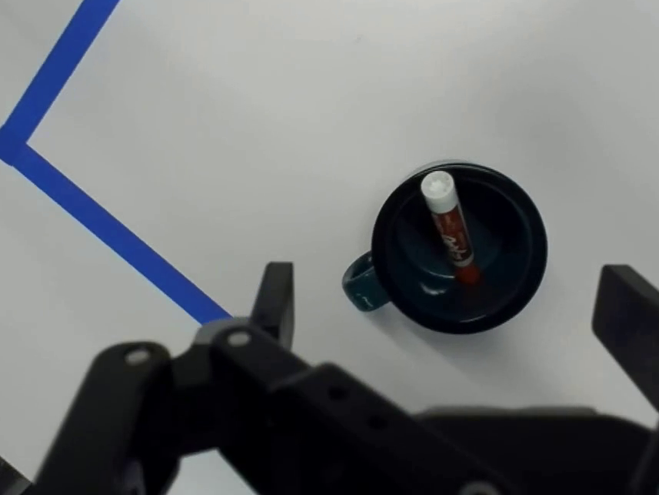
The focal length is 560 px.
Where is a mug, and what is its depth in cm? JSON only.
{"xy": [402, 274], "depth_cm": 36.5}
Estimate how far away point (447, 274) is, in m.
0.404
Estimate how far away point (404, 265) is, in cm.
37.7
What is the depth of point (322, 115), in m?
0.422
